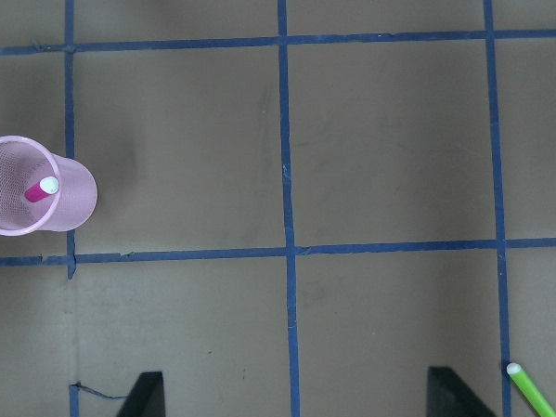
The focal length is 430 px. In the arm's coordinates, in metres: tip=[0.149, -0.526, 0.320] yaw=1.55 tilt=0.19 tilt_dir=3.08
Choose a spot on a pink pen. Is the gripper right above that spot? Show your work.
Pink pen: at (47, 186)
Where the gripper would land: (271, 298)
Error right in the picture: about -0.194 m
Error up in the picture: about 0.110 m
Picture right, in the arm's axes = (cos(yaw), sin(yaw)) = (cos(1.55), sin(1.55)) = (0.021, 1.000)
Picture up, in the arm's axes = (-sin(yaw), cos(yaw)) = (-1.000, 0.021)
Move = error right * picture right + error up * picture up = -0.194 * (0.021, 1.000) + 0.110 * (-1.000, 0.021) = (-0.114, -0.192) m
Target = tip + move = (0.149, -0.526) + (-0.114, -0.192) = (0.035, -0.718) m
Distance to move = sqrt((-0.114)^2 + (-0.192)^2) = 0.223 m
Lined up (within 0.02 m)? 0.223 >= 0.02, so no
